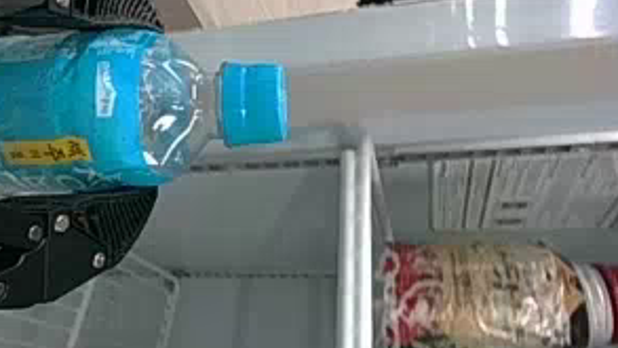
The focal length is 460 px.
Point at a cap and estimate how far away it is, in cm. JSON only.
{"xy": [254, 83], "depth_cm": 16.7}
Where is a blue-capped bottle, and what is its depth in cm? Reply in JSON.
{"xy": [74, 112], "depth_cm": 14.4}
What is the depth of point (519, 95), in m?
0.239
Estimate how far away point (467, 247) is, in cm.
24.0
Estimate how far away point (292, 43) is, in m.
0.244
